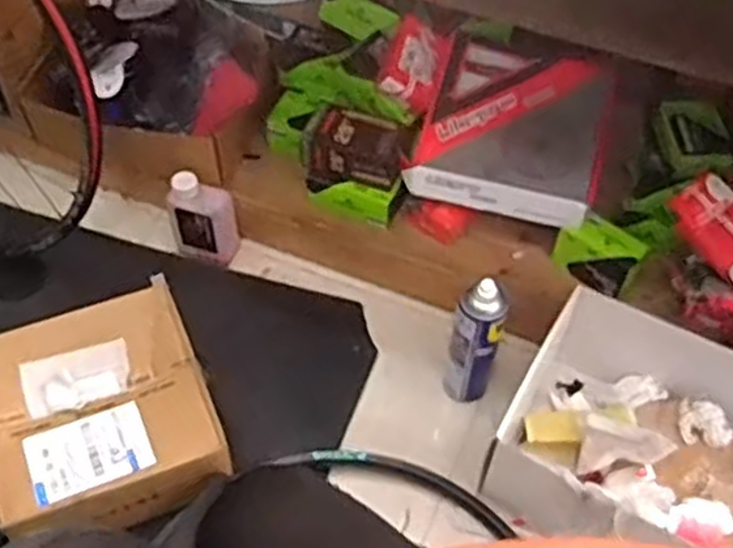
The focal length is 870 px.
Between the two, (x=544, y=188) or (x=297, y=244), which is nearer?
(x=544, y=188)

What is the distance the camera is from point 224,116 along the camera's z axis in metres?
1.262

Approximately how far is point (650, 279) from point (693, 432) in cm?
22.0

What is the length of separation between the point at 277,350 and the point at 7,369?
381mm

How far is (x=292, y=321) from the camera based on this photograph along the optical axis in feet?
4.407

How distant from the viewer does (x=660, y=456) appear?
1132 millimetres

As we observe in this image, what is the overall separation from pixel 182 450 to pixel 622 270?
0.636m

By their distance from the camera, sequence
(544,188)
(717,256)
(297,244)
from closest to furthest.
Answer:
(717,256), (544,188), (297,244)

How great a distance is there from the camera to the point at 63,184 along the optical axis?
128.0 centimetres

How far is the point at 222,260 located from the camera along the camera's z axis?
1.385 m

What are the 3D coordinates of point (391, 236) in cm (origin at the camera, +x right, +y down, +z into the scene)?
(3.7, -5.3, 129.1)

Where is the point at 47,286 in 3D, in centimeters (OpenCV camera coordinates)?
(-50.7, 2.2, 139.9)

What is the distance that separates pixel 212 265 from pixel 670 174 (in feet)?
2.280

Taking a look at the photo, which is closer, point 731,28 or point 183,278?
point 731,28

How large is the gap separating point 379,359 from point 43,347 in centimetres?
47.0

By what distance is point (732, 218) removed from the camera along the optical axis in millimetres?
1101

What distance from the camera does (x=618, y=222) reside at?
1.228 meters

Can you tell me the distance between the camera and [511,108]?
1263 mm

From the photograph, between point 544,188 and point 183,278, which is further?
point 183,278

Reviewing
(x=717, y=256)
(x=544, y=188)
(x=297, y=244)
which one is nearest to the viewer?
(x=717, y=256)

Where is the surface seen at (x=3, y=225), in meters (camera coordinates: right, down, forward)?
(-0.582, -0.076, 1.419)

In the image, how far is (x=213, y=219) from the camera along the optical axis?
4.408 feet

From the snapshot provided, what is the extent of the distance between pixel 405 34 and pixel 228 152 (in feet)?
1.116
